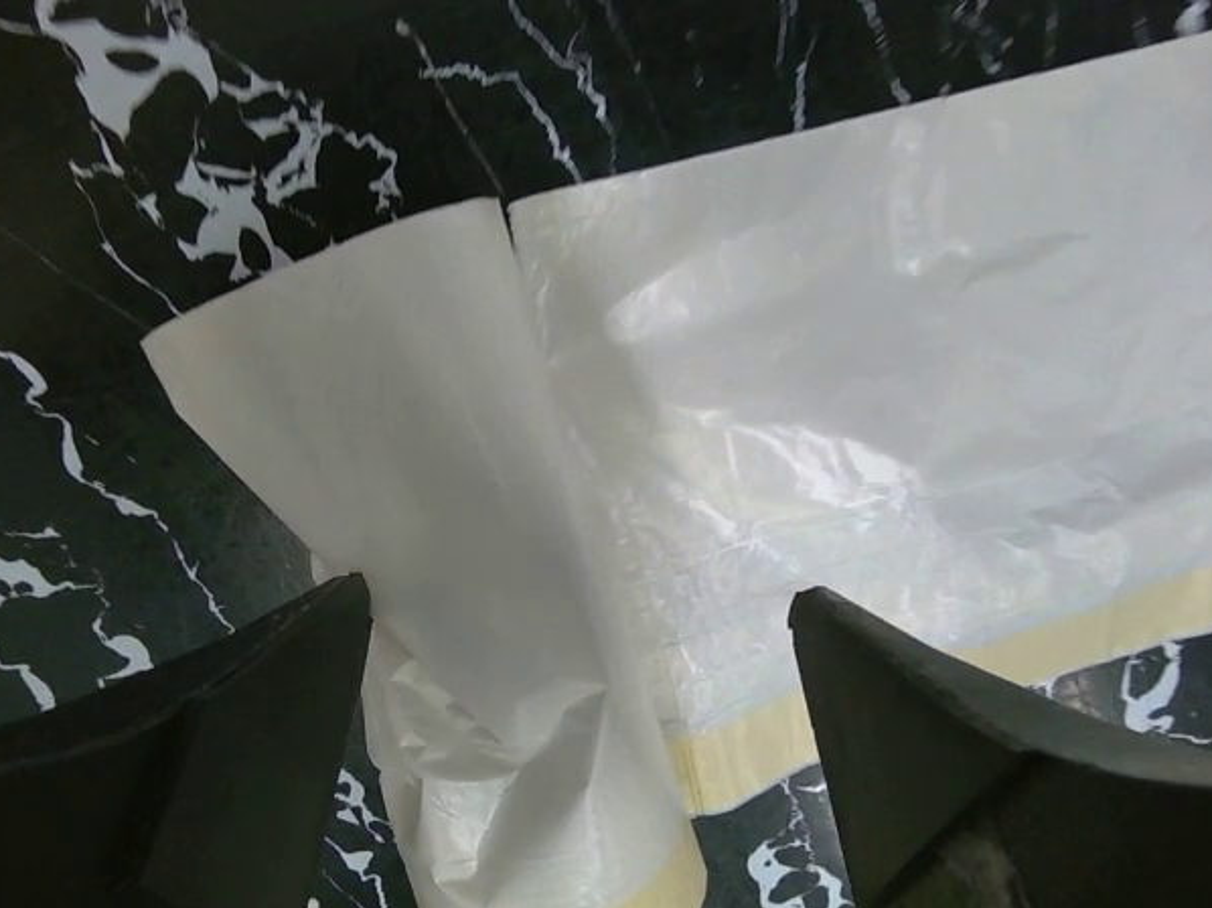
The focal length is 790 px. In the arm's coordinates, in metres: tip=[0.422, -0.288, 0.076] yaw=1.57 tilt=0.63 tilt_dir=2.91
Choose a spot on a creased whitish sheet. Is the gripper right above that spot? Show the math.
Creased whitish sheet: pixel (904, 359)
Where the gripper would land: (576, 576)
Gap right in the image ≈ 0.092 m
Gap up in the image ≈ 0.039 m
Image right, in the arm's axes = (cos(yaw), sin(yaw)) = (cos(1.57), sin(1.57)) = (0.001, 1.000)
Image up, in the arm's axes = (-sin(yaw), cos(yaw)) = (-1.000, 0.001)
Move = gap right × image right + gap up × image up = 0.092 × (0.001, 1.000) + 0.039 × (-1.000, 0.001) = (-0.039, 0.092) m
Goal = tip + move = (0.422, -0.288) + (-0.039, 0.092) = (0.383, -0.196) m
Distance to move = √((-0.039)² + 0.092²) = 0.100 m
Lined up (within 0.02 m)? 0.100 ≥ 0.02, so no
